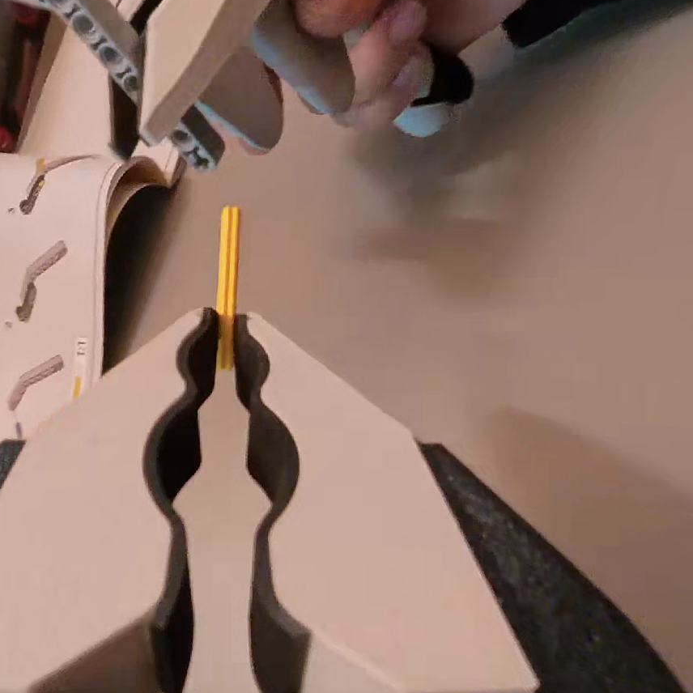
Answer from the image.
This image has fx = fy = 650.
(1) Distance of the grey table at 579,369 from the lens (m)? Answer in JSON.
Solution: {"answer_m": 0.249}
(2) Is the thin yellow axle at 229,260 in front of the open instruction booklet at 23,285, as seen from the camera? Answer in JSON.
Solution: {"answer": true}
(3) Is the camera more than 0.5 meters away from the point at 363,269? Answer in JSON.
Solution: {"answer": false}
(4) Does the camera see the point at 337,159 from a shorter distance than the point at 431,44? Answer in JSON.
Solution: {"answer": false}
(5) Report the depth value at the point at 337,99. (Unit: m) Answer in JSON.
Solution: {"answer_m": 0.191}
